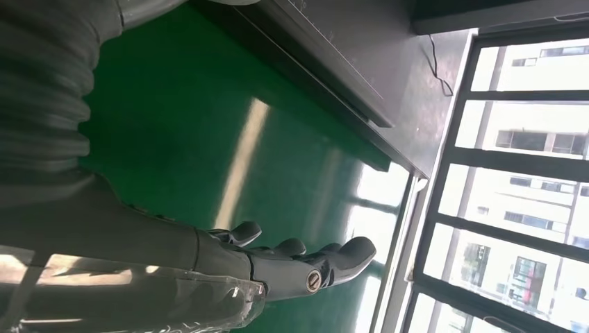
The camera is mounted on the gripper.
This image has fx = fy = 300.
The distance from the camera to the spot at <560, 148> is 161 cm.
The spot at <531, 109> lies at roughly 172 cm from the camera.
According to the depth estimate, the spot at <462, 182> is 182 cm from the camera.
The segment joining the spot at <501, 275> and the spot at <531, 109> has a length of 97 cm.
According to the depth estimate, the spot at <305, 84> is 35 cm from the camera.
